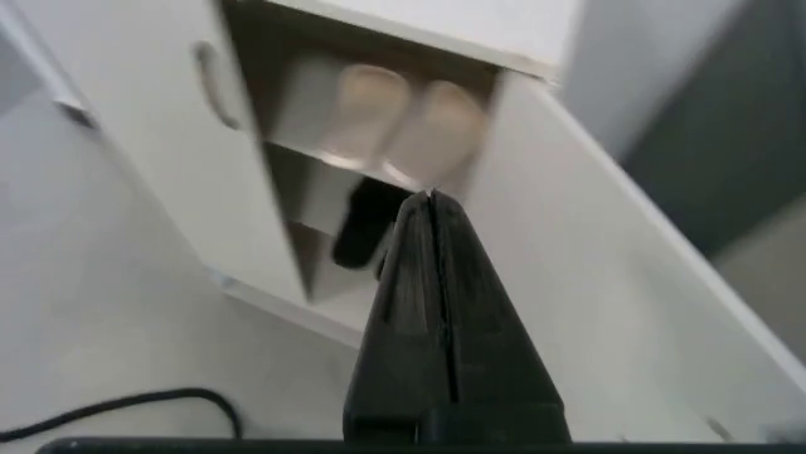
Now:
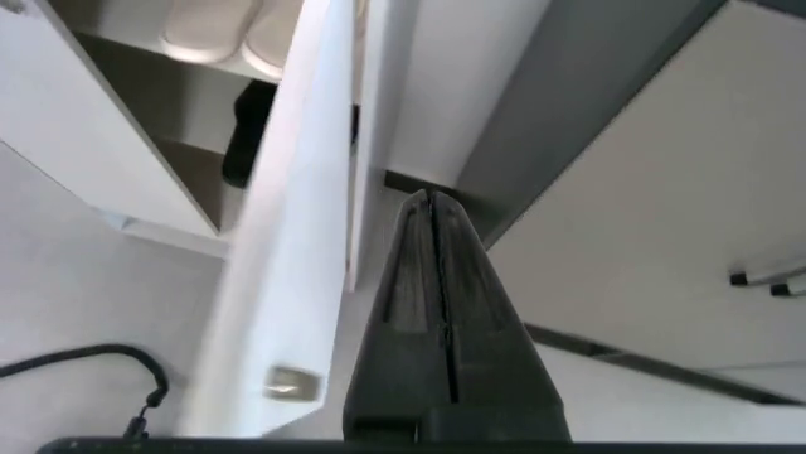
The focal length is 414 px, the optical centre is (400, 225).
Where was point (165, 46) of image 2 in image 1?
[323, 153]
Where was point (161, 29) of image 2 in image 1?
[320, 141]
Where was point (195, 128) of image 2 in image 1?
[311, 212]
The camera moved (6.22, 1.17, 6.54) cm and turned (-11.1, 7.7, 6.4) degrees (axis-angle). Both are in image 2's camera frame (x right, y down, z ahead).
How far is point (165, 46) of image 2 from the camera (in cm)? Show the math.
In image 1: (323, 153)
Lens distortion: small
Without the rotation = (323, 153) rotated by (11.1, -7.7, -6.4) degrees = (244, 75)
Shift in x = 244 − 165 = 79 px
Pixels from centre = 244 − 400 = -156 px
Depth = (focal length × move right − pixels from centre × move ahead) ÷ shift = (414 × 6.22 − (-156) × 6.54) ÷ 79 = (2575.08 − (-1020.24)) ÷ 79 = 3595.32 ÷ 79 = 45.5 cm
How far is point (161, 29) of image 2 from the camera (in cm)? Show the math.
In image 1: (320, 141)
Lens distortion: small
Without the rotation = (320, 141) rotated by (11.1, -7.7, -6.4) degrees = (239, 62)
Shift in x = 239 − 161 = 78 px
Pixels from centre = 239 − 400 = -161 px
Depth = (focal length × move right − pixels from centre × move ahead) ÷ shift = (414 × 6.22 − (-161) × 6.54) ÷ 78 = (2575.08 − (-1052.94)) ÷ 78 = 3628.02 ÷ 78 = 46.5 cm
